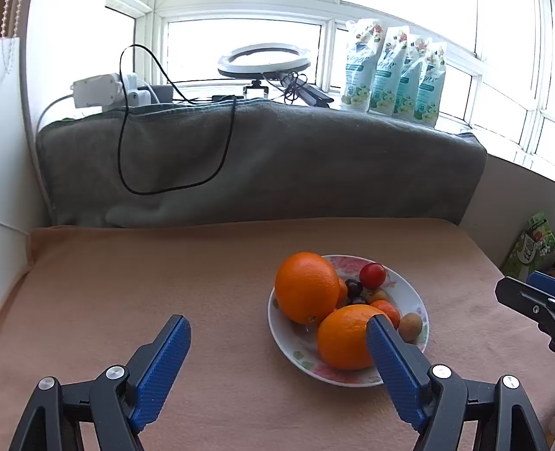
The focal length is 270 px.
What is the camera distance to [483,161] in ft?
1.347

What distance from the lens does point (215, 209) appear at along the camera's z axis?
0.380 meters

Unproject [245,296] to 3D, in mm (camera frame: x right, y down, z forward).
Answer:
(-39, 84, 308)

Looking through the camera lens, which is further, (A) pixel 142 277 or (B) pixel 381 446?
(A) pixel 142 277

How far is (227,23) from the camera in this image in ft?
2.786

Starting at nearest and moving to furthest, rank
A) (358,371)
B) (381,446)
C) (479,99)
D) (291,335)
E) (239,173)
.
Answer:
(381,446)
(358,371)
(291,335)
(239,173)
(479,99)

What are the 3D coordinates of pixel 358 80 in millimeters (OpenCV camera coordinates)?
(170, -315, 491)

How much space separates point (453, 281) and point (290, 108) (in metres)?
0.359

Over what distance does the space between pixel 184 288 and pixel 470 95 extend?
5.371ft

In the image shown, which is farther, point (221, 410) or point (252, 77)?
point (252, 77)

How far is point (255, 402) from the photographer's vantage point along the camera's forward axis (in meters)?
0.197

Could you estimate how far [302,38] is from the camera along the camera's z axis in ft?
3.036

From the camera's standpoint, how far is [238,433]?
0.555 ft

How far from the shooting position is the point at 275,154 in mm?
355

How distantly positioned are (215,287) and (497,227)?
0.704m

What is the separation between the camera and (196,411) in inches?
7.21

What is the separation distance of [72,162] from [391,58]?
0.649 metres

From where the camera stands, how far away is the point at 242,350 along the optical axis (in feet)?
0.806

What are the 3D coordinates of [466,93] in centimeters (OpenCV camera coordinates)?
(104.0, -76.3, 107.0)

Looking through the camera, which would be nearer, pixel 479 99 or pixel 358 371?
pixel 358 371

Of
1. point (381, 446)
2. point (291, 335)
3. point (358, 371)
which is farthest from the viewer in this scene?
point (291, 335)

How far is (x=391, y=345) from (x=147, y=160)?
1.180 ft

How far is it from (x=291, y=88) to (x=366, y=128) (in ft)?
0.518
